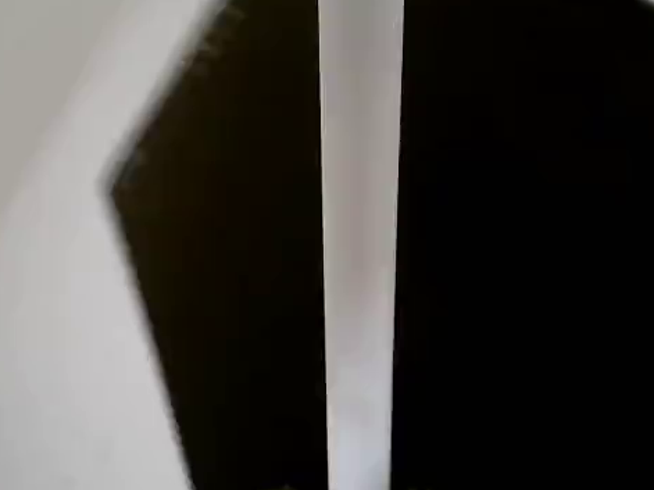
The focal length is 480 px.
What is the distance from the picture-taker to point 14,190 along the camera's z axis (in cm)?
40.1

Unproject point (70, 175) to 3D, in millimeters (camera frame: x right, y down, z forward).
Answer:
(-183, -50, 335)

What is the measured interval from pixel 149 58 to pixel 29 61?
0.119m

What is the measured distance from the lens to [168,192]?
258 mm

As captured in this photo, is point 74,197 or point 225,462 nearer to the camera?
point 225,462

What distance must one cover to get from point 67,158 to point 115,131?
0.210 ft

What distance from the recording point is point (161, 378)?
0.723 ft

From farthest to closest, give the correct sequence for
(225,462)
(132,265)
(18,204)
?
1. (18,204)
2. (132,265)
3. (225,462)

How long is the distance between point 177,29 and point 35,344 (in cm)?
22.0

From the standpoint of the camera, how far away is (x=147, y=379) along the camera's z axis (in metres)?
0.226

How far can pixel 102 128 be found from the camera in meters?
0.322

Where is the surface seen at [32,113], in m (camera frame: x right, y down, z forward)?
(-0.232, -0.104, 0.375)

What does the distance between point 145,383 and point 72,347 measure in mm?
78

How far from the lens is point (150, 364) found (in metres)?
0.228

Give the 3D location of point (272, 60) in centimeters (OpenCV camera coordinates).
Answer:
(-2.6, -8.5, 23.6)

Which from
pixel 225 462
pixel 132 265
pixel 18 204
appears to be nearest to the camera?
pixel 225 462

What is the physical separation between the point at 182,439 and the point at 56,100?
11.96 inches

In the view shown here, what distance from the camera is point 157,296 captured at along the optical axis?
0.783 feet

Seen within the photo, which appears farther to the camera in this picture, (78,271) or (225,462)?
(78,271)

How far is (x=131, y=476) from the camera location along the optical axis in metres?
0.215

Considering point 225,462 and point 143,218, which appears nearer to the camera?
point 225,462

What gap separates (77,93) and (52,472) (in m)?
0.270

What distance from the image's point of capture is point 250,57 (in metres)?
0.246
